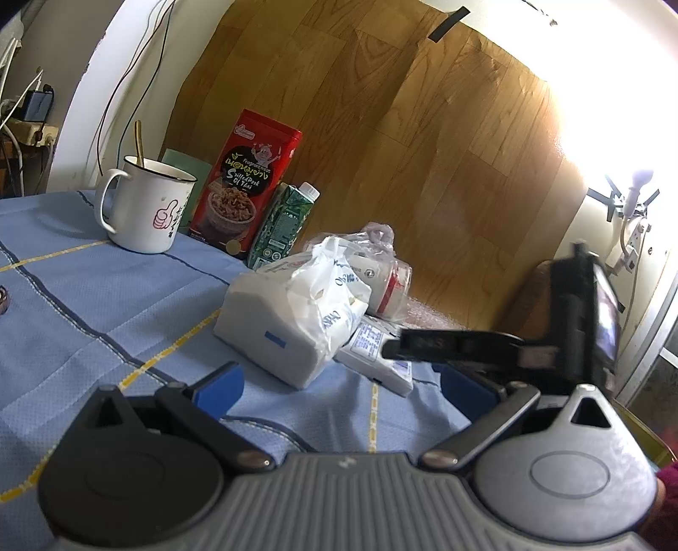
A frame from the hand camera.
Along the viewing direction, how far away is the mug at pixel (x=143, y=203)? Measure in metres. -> 0.250 m.
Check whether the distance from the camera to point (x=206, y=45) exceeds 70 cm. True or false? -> False
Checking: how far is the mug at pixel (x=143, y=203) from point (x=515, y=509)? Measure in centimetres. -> My estimate is 33.2 cm.
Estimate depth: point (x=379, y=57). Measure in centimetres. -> Estimated at 41.8 cm.
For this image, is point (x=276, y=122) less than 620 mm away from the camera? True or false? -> True
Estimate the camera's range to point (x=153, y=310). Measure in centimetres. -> About 20.6 cm from the camera.
